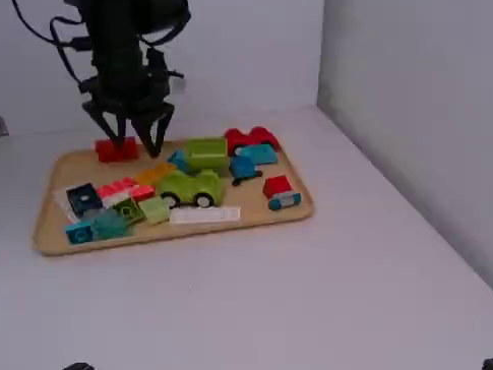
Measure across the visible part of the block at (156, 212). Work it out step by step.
Real span: about 3.7 cm
Edges: (149, 199), (162, 222)
Apparent span = sqrt((162 - 149)^2 + (222 - 199)^2) = 26 px
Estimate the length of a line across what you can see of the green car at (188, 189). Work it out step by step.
Real span: about 9.4 cm
Edges: (157, 190), (224, 188)
Apparent span = sqrt((224 - 157)^2 + (190 - 188)^2) = 67 px
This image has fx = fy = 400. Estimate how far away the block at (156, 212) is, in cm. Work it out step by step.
Distance = focal length * real span / apparent span = 400 * 3.7 / 26 = 56.9 cm
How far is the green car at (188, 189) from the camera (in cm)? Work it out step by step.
Distance = focal length * real span / apparent span = 400 * 9.4 / 67 = 56.1 cm
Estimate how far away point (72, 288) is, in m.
0.45
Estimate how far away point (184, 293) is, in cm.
45.4
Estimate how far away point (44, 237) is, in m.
0.52
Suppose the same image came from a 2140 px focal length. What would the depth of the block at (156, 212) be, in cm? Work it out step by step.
Distance = focal length * real span / apparent span = 2140 * 3.7 / 26 = 304.5 cm
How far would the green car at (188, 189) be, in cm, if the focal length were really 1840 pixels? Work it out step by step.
Distance = focal length * real span / apparent span = 1840 * 9.4 / 67 = 258.1 cm
